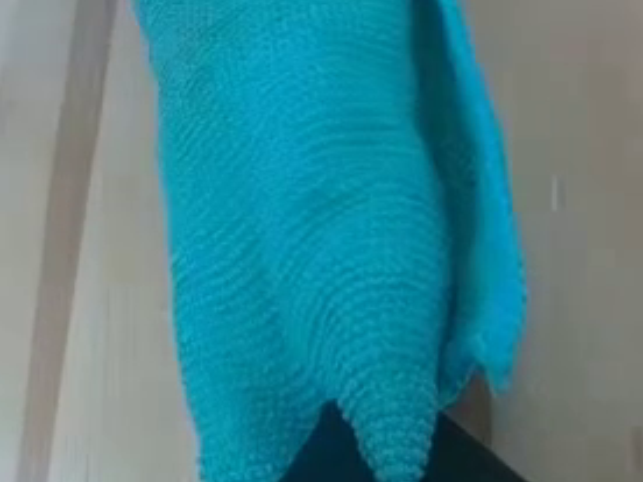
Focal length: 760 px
knit cloth visible? Write 1 for yes and 0 for no.
=> 1
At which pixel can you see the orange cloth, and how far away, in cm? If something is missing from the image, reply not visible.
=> not visible
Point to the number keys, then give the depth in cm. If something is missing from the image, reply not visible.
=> not visible
